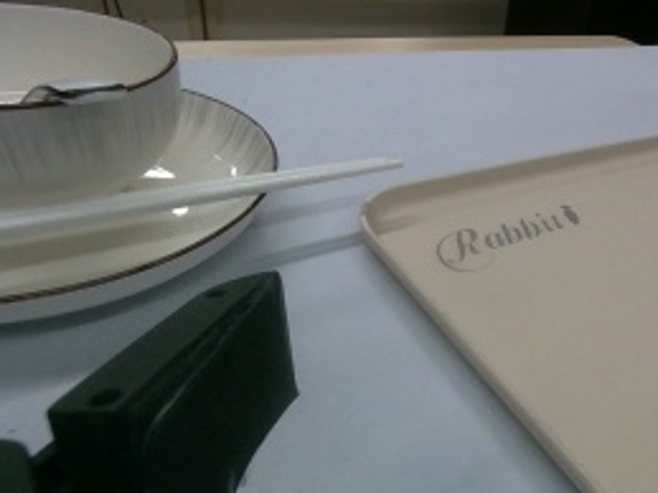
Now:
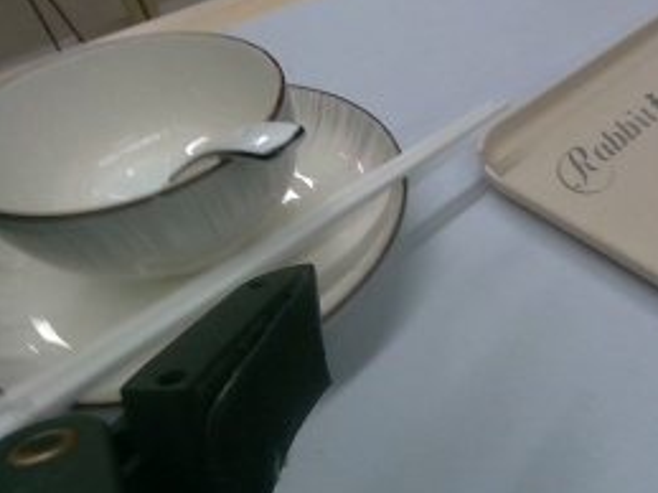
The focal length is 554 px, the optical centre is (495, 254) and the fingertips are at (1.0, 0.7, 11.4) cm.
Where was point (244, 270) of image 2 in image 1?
[45, 223]
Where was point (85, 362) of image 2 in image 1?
out of view
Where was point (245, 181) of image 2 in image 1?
[70, 132]
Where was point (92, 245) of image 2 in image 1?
out of view
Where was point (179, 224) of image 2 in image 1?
out of view
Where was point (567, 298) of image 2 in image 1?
[380, 358]
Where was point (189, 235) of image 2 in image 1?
out of view
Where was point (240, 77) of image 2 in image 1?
[124, 54]
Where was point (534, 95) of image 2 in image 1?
[448, 174]
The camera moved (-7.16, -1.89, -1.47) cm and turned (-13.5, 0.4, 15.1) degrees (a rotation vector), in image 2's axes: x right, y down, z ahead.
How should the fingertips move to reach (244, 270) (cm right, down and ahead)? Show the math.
In image 1: (45, 223)
Lens distortion: small
With the camera's turn undone = (45, 223) rotated by (13.5, -0.4, -15.1) degrees = (22, 213)
Parallax in x = 22 - 244 = -222 px
Pixels from centre = 22 - 495 = -473 px
Depth = (focal length * move right - pixels from centre * move ahead) / parallax = (554 * (-7.16) - (-473) * (-1.47)) / (-222) = (-3966.64 - 695.31) / (-222) = -4661.95 / (-222) = 21.0 cm
Right of the camera = (x - centre x) * depth / focal length = (244 - 495) * 21.0 / 554 = -9.5 cm
Down from the camera = (y - centre y) * depth / focal length = (270 - 254) * 21.0 / 554 = 0.6 cm
From the fingertips = (right, down, depth) - fingertips = (-9.5, 0.6, 21.0) - (1.0, 0.7, 11.4) = (-10.5, -0.1, 9.6) cm
Between the fingers? no
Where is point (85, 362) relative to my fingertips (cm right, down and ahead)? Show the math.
In image 1: out of view, so can't triangulate
Estimated depth ~ 19.6 cm
Right of the camera ~ -14.7 cm
Down from the camera ~ 3.9 cm
From the fingertips = (right, down, depth) - fingertips = (-14.7, 3.9, 19.6) - (1.0, 0.7, 11.4) = (-15.7, 3.2, 8.2) cm
Between the fingers? no
